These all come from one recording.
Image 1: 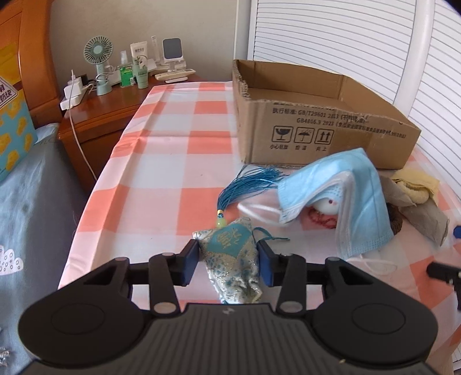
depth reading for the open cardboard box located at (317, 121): 19 cm
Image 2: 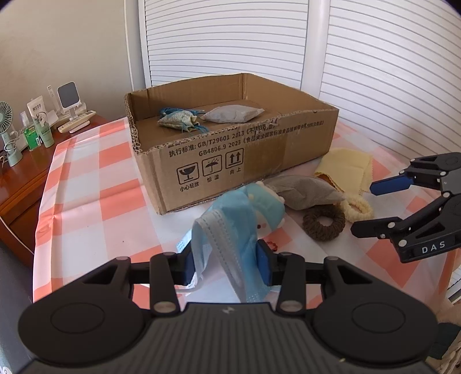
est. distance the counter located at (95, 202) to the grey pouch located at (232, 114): 23 cm
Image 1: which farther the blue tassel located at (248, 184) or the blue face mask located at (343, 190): the blue tassel
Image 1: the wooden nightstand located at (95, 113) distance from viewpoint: 48 cm
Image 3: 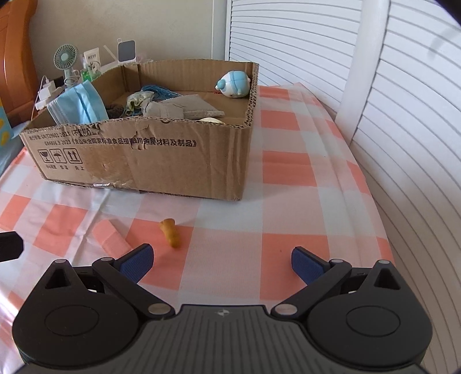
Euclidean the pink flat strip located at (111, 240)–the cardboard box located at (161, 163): 8 cm
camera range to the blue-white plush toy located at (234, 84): 29 cm
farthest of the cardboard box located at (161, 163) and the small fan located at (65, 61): the small fan
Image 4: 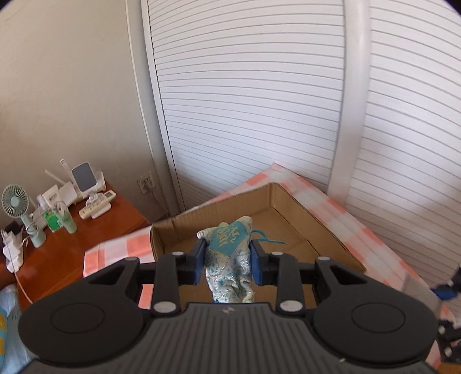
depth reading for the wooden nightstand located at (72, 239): 49 cm
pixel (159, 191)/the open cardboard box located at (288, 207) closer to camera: the open cardboard box located at (288, 207)
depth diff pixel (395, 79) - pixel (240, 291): 13 cm
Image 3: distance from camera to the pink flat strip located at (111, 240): 16 cm
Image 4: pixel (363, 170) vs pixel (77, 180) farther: pixel (77, 180)
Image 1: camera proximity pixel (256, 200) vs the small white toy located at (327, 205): the small white toy located at (327, 205)
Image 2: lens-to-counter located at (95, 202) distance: 23 cm
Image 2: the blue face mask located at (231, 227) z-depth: 12 cm
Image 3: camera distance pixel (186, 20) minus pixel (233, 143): 55 cm
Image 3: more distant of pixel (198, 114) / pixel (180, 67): pixel (180, 67)
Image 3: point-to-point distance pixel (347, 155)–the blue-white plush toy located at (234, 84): 19 cm
